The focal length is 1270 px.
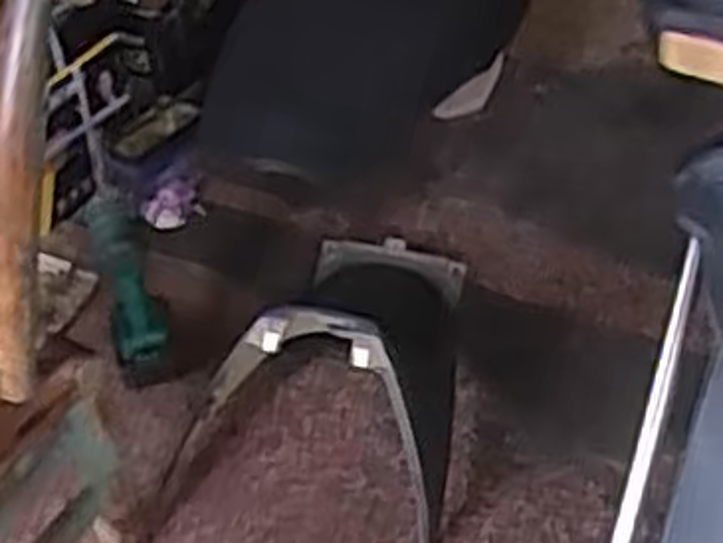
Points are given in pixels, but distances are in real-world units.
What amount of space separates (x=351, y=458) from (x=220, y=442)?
0.165 meters

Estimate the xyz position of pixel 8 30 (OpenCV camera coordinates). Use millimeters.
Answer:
(-284, -194, 1039)

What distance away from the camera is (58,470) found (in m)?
1.450

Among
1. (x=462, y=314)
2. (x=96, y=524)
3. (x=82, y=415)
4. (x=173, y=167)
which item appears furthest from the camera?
(x=173, y=167)

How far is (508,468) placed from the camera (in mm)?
1493

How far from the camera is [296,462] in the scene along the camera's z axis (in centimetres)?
150.3

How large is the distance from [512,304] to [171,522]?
0.524 metres

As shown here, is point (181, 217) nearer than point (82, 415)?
No

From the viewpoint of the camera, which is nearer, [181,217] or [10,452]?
[10,452]

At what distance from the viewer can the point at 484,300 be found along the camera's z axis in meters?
1.671

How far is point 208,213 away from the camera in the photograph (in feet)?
6.000

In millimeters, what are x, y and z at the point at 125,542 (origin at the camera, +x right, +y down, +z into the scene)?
(-256, 295, 1411)

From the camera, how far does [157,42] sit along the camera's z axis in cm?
184.4

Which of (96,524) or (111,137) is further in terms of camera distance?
(111,137)

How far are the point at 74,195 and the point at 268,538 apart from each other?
63.9 centimetres

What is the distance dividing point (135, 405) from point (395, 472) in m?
0.336

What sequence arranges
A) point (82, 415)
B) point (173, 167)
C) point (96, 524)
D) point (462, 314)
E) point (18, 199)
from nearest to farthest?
1. point (18, 199)
2. point (82, 415)
3. point (96, 524)
4. point (462, 314)
5. point (173, 167)

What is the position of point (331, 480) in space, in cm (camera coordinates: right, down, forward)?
(-3.4, 24.1, 147.8)

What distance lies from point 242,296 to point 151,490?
331mm

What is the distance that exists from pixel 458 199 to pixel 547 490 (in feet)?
1.657

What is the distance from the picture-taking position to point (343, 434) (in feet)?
5.025

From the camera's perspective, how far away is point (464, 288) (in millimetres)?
1664

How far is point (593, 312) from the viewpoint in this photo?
64.77 inches
